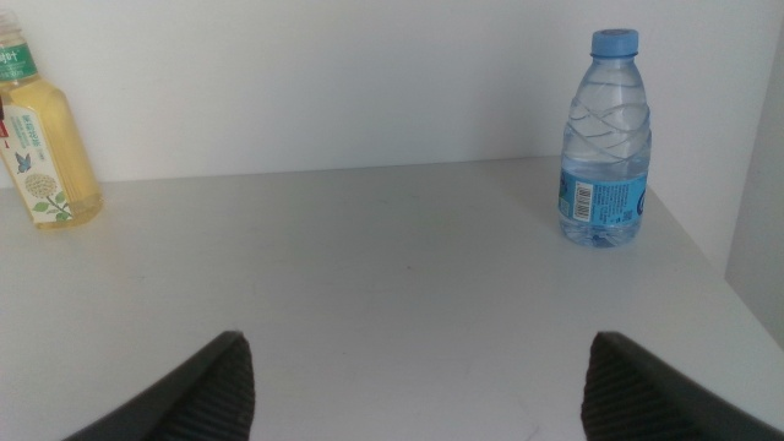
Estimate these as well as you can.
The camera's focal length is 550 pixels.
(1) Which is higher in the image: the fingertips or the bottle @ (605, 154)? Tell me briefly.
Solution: The bottle @ (605, 154) is higher in the image.
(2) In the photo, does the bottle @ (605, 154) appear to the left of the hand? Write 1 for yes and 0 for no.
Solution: 0
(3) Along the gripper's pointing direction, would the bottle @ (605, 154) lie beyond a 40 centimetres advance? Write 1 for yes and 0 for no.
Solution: 0
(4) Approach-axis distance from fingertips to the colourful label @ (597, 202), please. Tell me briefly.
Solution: Roughly 30.0 centimetres.
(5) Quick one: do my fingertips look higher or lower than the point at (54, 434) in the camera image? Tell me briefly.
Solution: The fingertips are higher in the camera image.
